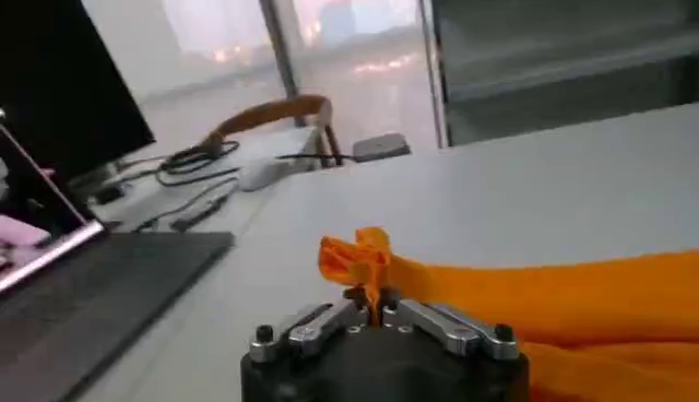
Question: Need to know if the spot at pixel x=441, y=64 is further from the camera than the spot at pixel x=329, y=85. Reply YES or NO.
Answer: NO.

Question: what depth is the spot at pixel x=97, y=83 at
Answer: ~66.9 centimeters.

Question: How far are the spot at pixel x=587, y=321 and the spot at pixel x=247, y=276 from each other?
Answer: ~31.3 centimeters.

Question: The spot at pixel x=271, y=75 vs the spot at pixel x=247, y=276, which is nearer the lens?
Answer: The spot at pixel x=247, y=276.

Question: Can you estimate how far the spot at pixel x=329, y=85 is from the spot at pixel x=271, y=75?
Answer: ~30.9 centimeters.

